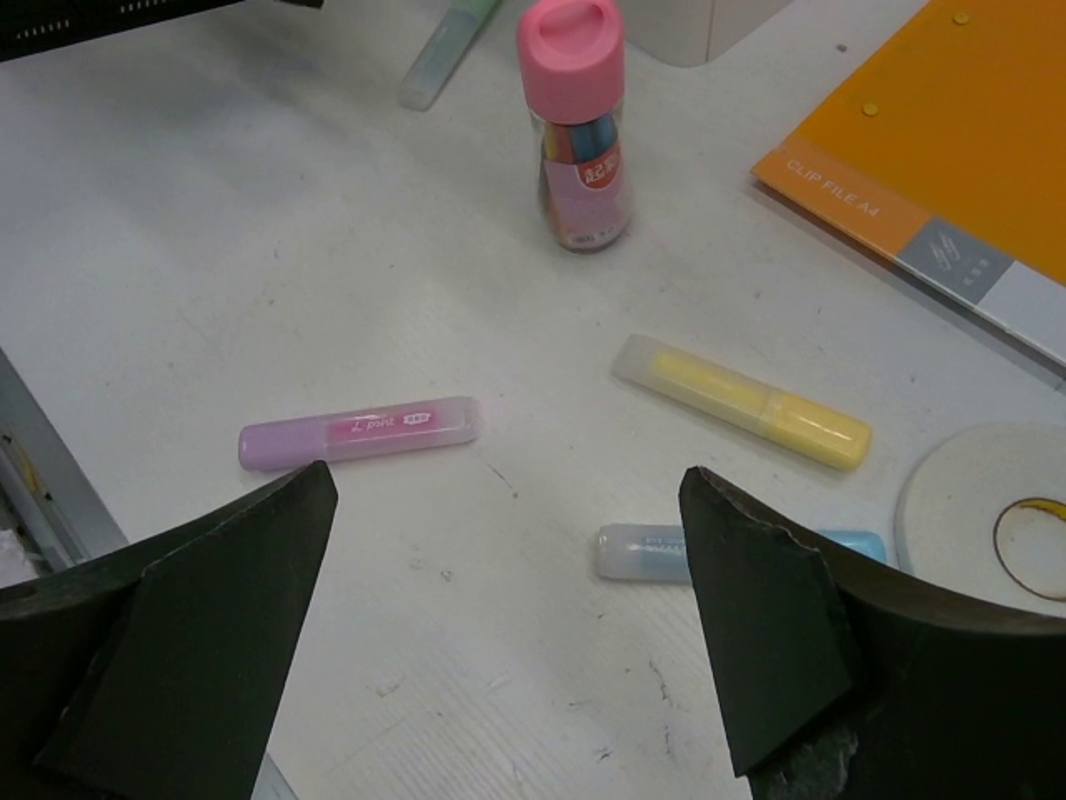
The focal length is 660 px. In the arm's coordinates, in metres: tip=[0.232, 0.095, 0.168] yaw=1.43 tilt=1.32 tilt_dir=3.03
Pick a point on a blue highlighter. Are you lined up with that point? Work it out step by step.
Blue highlighter: pixel (667, 550)
Going straight down, the gripper lands at: (559, 592)
Error right in the image ~ 0.047 m
Error up in the image ~ 0.016 m
Image right, in the arm's axes = (cos(yaw), sin(yaw)) = (cos(1.43), sin(1.43)) = (0.140, 0.990)
Image up, in the arm's axes = (-sin(yaw), cos(yaw)) = (-0.990, 0.140)
Move = error right * image right + error up * image up = 0.047 * (0.140, 0.990) + 0.016 * (-0.990, 0.140) = (-0.009, 0.049) m
Goal = tip + move = (0.232, 0.095) + (-0.009, 0.049) = (0.223, 0.144) m
Distance to move = sqrt((-0.009)**2 + 0.049**2) = 0.050 m
Lined up (within 0.02 m)? 0.050 >= 0.02, so no
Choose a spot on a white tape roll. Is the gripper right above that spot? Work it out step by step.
White tape roll: pixel (991, 515)
Going straight down, the gripper lands at: (559, 592)
Error right in the image ~ 0.182 m
Error up in the image ~ 0.027 m
Image right, in the arm's axes = (cos(yaw), sin(yaw)) = (cos(1.43), sin(1.43)) = (0.140, 0.990)
Image up, in the arm's axes = (-sin(yaw), cos(yaw)) = (-0.990, 0.140)
Move = error right * image right + error up * image up = 0.182 * (0.140, 0.990) + 0.027 * (-0.990, 0.140) = (-0.001, 0.184) m
Goal = tip + move = (0.232, 0.095) + (-0.001, 0.184) = (0.231, 0.279) m
Distance to move = sqrt((-0.001)**2 + 0.184**2) = 0.184 m
Lined up (within 0.02 m)? 0.184 >= 0.02, so no
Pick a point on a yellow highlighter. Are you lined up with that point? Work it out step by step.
Yellow highlighter: pixel (742, 400)
Going straight down, the gripper lands at: (559, 592)
Error right in the image ~ 0.086 m
Error up in the image ~ 0.081 m
Image right, in the arm's axes = (cos(yaw), sin(yaw)) = (cos(1.43), sin(1.43)) = (0.140, 0.990)
Image up, in the arm's axes = (-sin(yaw), cos(yaw)) = (-0.990, 0.140)
Move = error right * image right + error up * image up = 0.086 * (0.140, 0.990) + 0.081 * (-0.990, 0.140) = (-0.068, 0.096) m
Goal = tip + move = (0.232, 0.095) + (-0.068, 0.096) = (0.164, 0.191) m
Distance to move = sqrt((-0.068)**2 + 0.096**2) = 0.118 m
Lined up (within 0.02 m)? 0.118 >= 0.02, so no
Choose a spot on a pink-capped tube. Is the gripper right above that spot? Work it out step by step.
Pink-capped tube: pixel (575, 125)
Going straight down, the gripper lands at: (559, 592)
Error right in the image ~ 0.016 m
Error up in the image ~ 0.175 m
Image right, in the arm's axes = (cos(yaw), sin(yaw)) = (cos(1.43), sin(1.43)) = (0.140, 0.990)
Image up, in the arm's axes = (-sin(yaw), cos(yaw)) = (-0.990, 0.140)
Move = error right * image right + error up * image up = 0.016 * (0.140, 0.990) + 0.175 * (-0.990, 0.140) = (-0.171, 0.040) m
Goal = tip + move = (0.232, 0.095) + (-0.171, 0.040) = (0.061, 0.135) m
Distance to move = sqrt((-0.171)**2 + 0.040**2) = 0.176 m
Lined up (within 0.02 m)? 0.176 >= 0.02, so no
